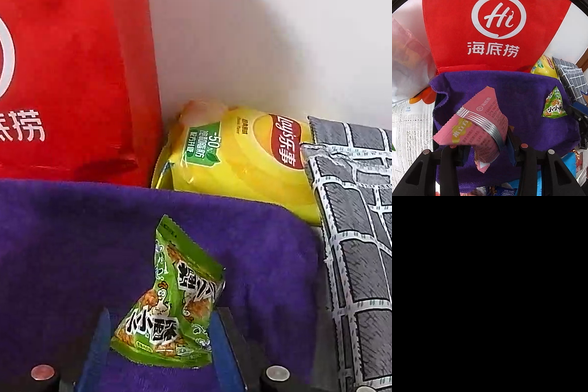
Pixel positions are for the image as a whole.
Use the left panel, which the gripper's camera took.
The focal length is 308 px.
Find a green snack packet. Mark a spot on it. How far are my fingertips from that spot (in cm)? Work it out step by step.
Where the fingertips would meet: at (162, 322), depth ~ 12.9 cm
Green snack packet: at (171, 306), depth ~ 15.3 cm
Ahead = object depth - fingertip depth = 15.3 - 12.9 = 2.4 cm
Right of the fingertips ~ 0.5 cm
Down from the fingertips ~ -0.1 cm
Straight-line distance = sqrt(ahead**2 + right**2 + down**2) = sqrt(2.4**2 + 0.5**2 + (-0.1)**2) = 2.5 cm
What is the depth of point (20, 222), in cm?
24.9
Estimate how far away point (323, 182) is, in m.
0.18
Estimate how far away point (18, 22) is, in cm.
13.2
